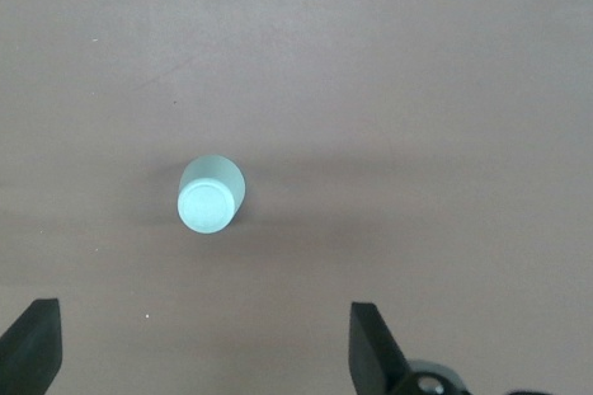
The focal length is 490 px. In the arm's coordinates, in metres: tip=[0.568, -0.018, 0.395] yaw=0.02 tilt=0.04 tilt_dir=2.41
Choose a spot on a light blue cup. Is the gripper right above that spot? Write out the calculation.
Light blue cup: pixel (212, 184)
Spot straight below the gripper: (240, 156)
Gap right in the image ≈ -0.024 m
Gap up in the image ≈ -0.017 m
Image right, in the arm's axes = (cos(yaw), sin(yaw)) = (cos(0.02), sin(0.02)) = (1.000, 0.020)
Image up, in the arm's axes = (-sin(yaw), cos(yaw)) = (-0.020, 1.000)
Move = gap right · image right + gap up · image up = -0.024 · (1.000, 0.020) + (-0.017) · (-0.020, 1.000) = (-0.024, -0.017) m
New position = tip + move = (0.568, -0.018) + (-0.024, -0.017) = (0.544, -0.035) m
Distance to move = √((-0.024)² + (-0.017)²) = 0.029 m
Lined up (within 0.02 m)? 0.029 ≥ 0.02, so no
